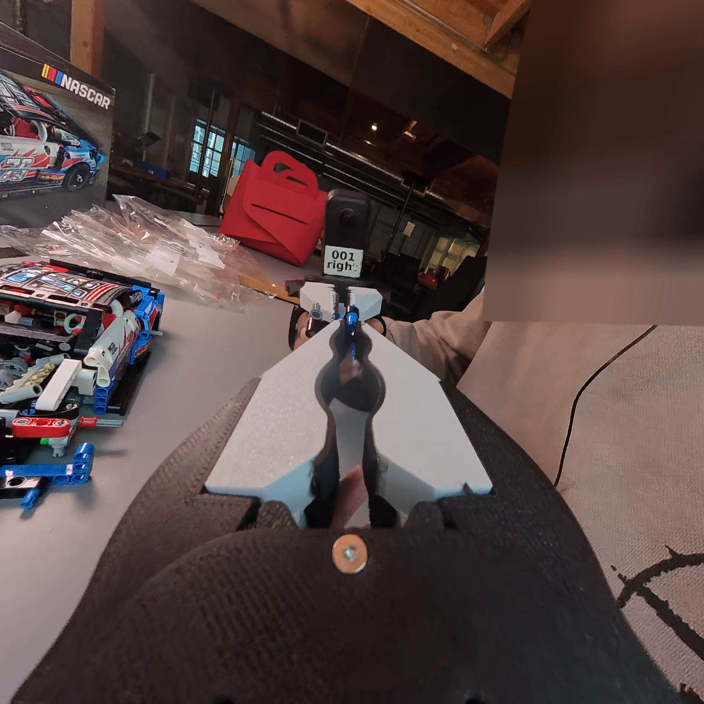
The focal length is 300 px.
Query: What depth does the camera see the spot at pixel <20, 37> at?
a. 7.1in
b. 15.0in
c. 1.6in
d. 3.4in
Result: b
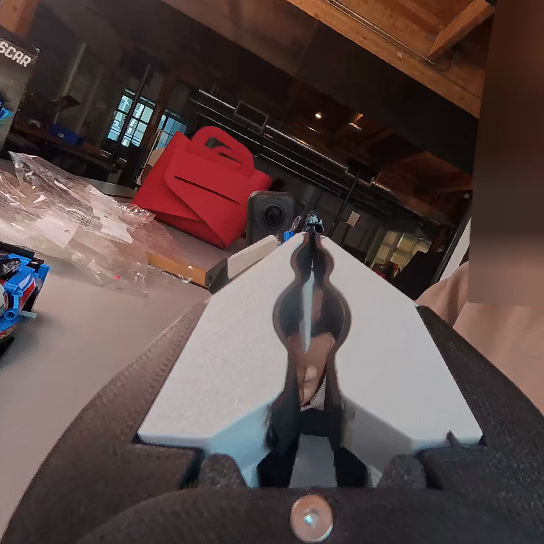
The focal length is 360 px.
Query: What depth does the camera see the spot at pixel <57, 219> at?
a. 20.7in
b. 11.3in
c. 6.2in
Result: a
